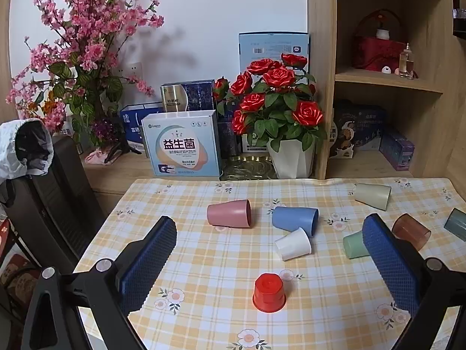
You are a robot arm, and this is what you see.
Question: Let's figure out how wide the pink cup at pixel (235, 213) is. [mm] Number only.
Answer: 63

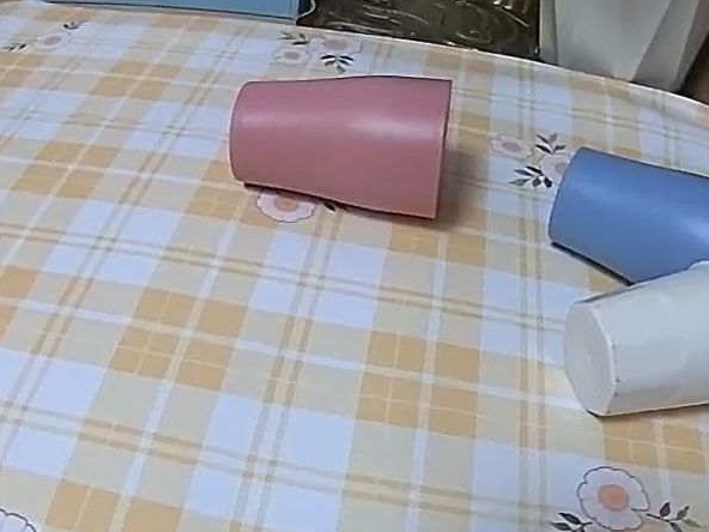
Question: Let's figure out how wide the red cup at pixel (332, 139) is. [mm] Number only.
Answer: 60

